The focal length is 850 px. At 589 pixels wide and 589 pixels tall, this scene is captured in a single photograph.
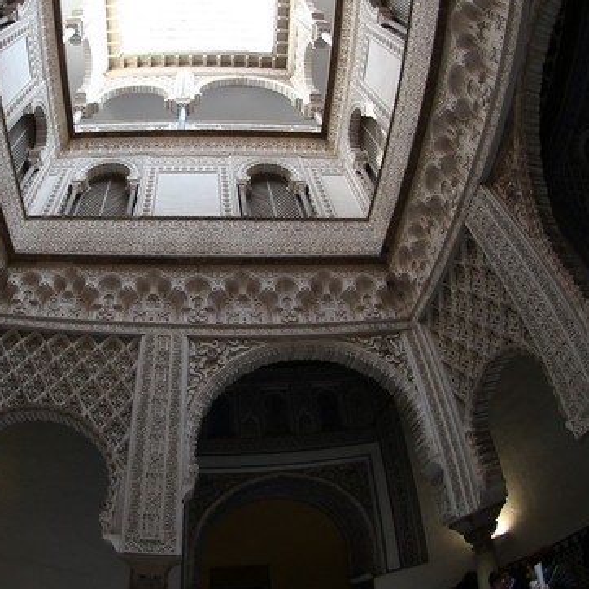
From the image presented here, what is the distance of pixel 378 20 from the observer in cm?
709

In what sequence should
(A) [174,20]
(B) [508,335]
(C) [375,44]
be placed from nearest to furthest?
(B) [508,335] < (C) [375,44] < (A) [174,20]

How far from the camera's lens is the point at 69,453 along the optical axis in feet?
22.5

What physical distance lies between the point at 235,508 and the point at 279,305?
2.19 m

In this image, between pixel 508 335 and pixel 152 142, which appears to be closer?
pixel 508 335

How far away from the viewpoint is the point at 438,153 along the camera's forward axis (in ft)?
18.8

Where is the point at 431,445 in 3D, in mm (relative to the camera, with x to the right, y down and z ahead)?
(862, 952, 5658)

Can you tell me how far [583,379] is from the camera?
484cm

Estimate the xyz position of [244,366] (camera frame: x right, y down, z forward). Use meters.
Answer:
(-0.36, 0.51, 6.02)

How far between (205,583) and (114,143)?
404 centimetres

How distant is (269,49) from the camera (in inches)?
369

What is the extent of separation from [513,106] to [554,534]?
255cm

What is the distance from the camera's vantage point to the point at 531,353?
522cm

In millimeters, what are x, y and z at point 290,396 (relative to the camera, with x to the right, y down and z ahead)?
(-49, 909, 7779)

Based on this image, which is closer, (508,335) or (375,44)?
(508,335)

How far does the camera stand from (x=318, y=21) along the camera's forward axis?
28.7 feet

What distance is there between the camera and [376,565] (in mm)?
6985

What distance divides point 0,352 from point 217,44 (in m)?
5.10

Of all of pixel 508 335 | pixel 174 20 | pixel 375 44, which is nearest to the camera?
pixel 508 335

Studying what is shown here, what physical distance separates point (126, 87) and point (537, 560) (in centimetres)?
619

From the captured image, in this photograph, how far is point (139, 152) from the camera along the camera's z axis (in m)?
7.93

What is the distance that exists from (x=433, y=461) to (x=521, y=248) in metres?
1.47
